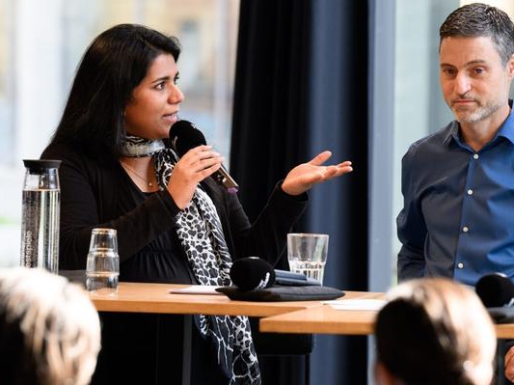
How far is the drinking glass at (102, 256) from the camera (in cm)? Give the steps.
Edge pixels: (102, 228), (102, 291)
Real size ≈ 15.4 cm
Size in the image = 291 - 228 = 63 px
Focal length ≈ 2370 px
Depth = focal length × real size / size in the image = 2370 × 15.4 / 63 = 579.3 cm
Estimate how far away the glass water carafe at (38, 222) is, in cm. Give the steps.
Edge pixels: (41, 160), (39, 268)
Real size ≈ 26.9 cm
Size in the image = √((41 - 39)² + (268 - 160)²) = 108 px
Depth = focal length × real size / size in the image = 2370 × 26.9 / 108 = 590.3 cm
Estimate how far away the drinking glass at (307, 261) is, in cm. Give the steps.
Edge pixels: (319, 233), (319, 283)
Real size ≈ 12.7 cm
Size in the image = 283 - 233 = 50 px
Depth = focal length × real size / size in the image = 2370 × 12.7 / 50 = 602.0 cm
